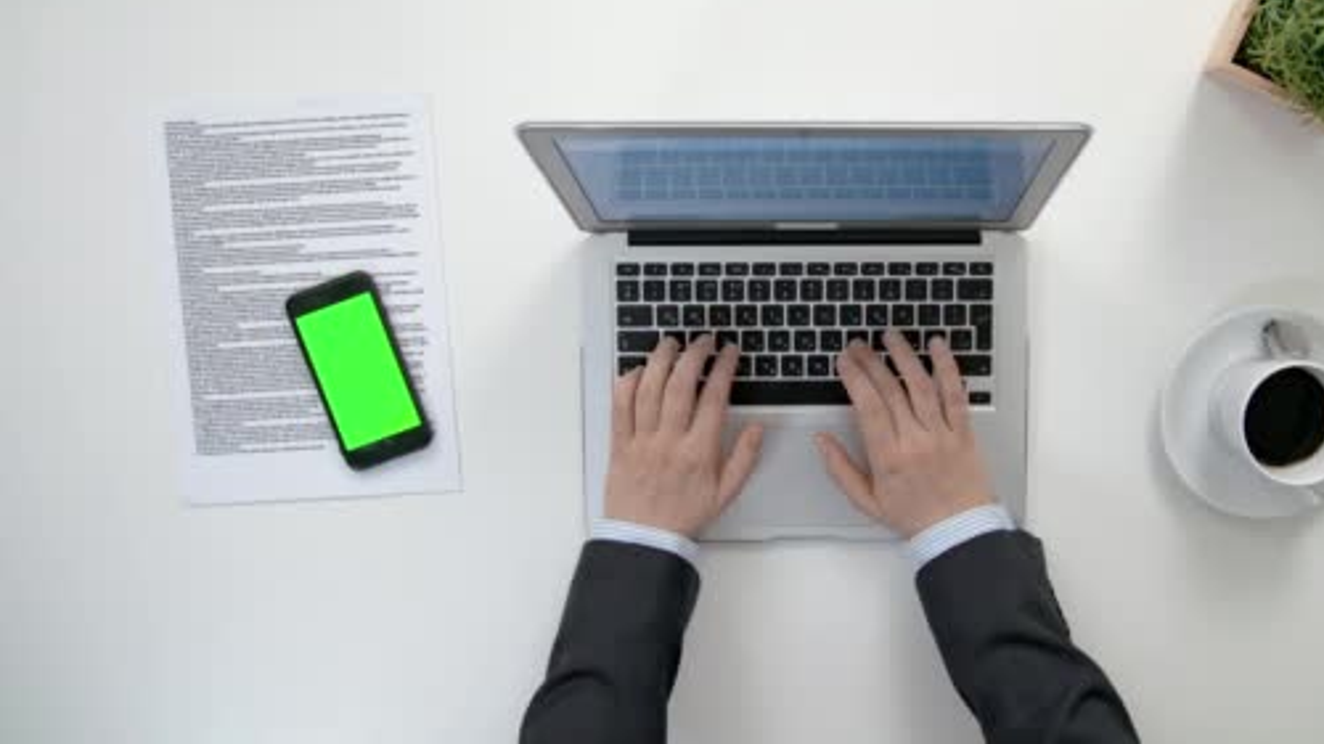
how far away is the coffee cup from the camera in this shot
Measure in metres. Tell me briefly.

Roughly 0.708 m.

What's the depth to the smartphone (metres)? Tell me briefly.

Its depth is about 0.747 m.

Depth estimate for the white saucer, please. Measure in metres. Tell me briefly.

Its depth is about 0.743 m.

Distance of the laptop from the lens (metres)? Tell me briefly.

Looks like 0.720 m.

